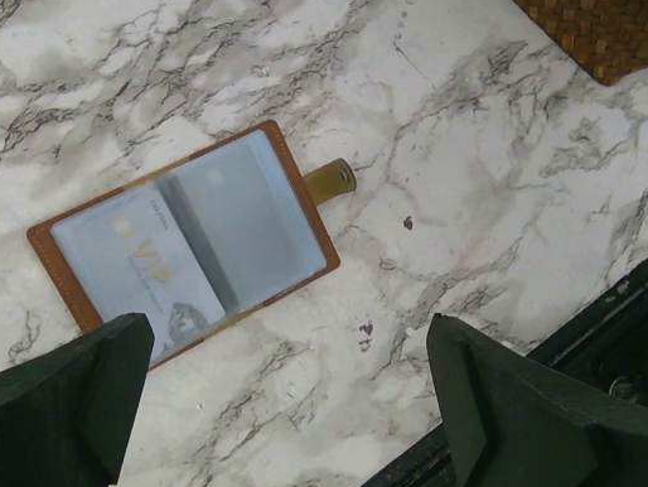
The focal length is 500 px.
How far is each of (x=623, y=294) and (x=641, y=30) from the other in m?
0.204

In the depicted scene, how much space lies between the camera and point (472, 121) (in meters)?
0.368

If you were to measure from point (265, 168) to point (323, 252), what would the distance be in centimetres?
6.5

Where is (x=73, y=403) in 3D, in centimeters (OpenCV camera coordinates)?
(-5.3, 3.3, 10.0)

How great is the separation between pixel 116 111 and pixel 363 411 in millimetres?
250

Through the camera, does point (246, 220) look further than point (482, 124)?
No

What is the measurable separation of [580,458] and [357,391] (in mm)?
278

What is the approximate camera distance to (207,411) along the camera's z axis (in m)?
0.304

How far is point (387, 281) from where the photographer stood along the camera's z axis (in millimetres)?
345

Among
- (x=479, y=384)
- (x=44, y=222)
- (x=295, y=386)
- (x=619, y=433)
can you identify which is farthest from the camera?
(x=295, y=386)

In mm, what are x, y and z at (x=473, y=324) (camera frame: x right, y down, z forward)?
(111, 61, 368)

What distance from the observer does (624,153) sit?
1.367ft

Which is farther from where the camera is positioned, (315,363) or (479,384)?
(315,363)

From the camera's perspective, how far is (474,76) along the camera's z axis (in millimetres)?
369

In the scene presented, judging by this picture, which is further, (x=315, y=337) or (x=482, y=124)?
(x=482, y=124)

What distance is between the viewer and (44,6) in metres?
0.276

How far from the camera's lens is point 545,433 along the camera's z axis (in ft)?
0.265

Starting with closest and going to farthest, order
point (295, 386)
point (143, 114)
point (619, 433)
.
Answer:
1. point (619, 433)
2. point (143, 114)
3. point (295, 386)

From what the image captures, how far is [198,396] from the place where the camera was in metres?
0.303

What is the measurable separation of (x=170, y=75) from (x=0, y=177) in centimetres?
11.2

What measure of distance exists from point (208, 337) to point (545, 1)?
33.1 cm

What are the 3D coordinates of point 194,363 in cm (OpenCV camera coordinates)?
(-8.0, 7.5, 30.2)

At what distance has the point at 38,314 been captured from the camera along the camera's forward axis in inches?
10.76
